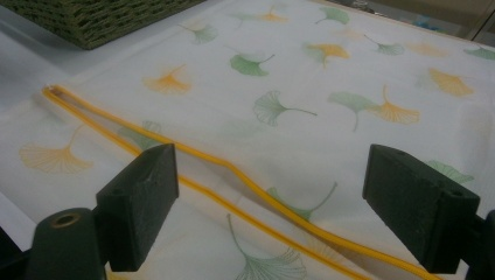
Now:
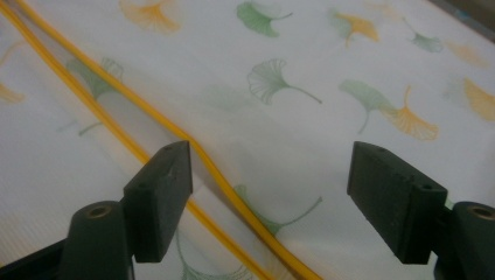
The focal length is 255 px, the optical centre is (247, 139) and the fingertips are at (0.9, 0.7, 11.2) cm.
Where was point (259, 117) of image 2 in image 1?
[271, 136]
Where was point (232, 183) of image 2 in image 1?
[264, 188]
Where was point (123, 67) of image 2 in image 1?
[159, 124]
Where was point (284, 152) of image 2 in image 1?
[298, 157]
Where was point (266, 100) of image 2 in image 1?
[273, 123]
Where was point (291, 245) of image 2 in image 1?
[323, 224]
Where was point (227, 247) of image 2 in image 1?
[273, 237]
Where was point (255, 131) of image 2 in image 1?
[270, 147]
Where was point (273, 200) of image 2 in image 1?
[299, 193]
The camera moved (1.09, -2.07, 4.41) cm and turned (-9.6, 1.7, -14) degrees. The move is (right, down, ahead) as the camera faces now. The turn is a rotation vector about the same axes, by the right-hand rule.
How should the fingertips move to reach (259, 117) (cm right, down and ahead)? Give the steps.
Same point in image 1: (271, 136)
Lens distortion: small
Without the rotation = (271, 136) rotated by (9.6, -1.7, 14) degrees = (269, 98)
Disparity in y = 98 - 117 = -19 px
Pixels from centre = 98 - 139 = -41 px
Depth = (focal length × move down - pixels from centre × move ahead) / disparity = (255 × (-2.07) - (-41) × 4.41) / (-19) = (-527.85 - (-180.81)) / (-19) = -347.04 / (-19) = 18.3 cm
Right of the camera = (x - centre x) × depth / focal length = (259 - 247) × 18.3 / 255 = 0.9 cm
Down from the camera = (y - centre y) × depth / focal length = (117 - 139) × 18.3 / 255 = -1.6 cm
Offset = (right, down, depth) - fingertips = (0.9, -1.6, 18.3) - (0.9, 0.7, 11.2) = (0.0, -2.3, 7.1) cm
Would the fingertips close on that exact spot? no
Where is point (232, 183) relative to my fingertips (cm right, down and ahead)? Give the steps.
Same point in image 1: (264, 188)
Lens distortion: small
Without the rotation = (264, 188) rotated by (9.6, -1.7, 14) degrees = (249, 147)
Disparity in y = 147 - 183 = -36 px
Pixels from centre = 147 - 139 = 8 px
Depth = (focal length × move down - pixels from centre × move ahead) / disparity = (255 × (-2.07) - 8 × 4.41) / (-36) = (-527.85 - 35.28) / (-36) = -563.13 / (-36) = 15.6 cm
Right of the camera = (x - centre x) × depth / focal length = (232 - 247) × 15.6 / 255 = -0.9 cm
Down from the camera = (y - centre y) × depth / focal length = (183 - 139) × 15.6 / 255 = 2.7 cm
Offset = (right, down, depth) - fingertips = (-0.9, 2.7, 15.6) - (0.9, 0.7, 11.2) = (-1.8, 2.0, 4.4) cm
Would the fingertips close on that exact spot? no
